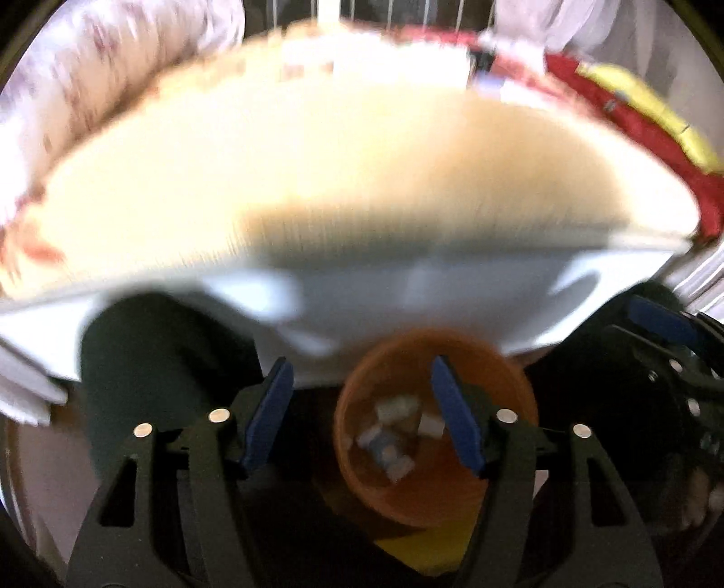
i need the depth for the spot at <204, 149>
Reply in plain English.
The z-distance from the camera to the spot at <204, 149> is 11 centimeters.

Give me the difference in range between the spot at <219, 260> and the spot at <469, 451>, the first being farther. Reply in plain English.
The additional distance from the camera to the spot at <219, 260>, beyond the spot at <469, 451>, is 6 centimeters.

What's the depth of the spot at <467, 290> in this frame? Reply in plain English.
In this image, the depth of the spot at <467, 290> is roughly 25 centimeters.

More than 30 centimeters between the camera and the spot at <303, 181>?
No

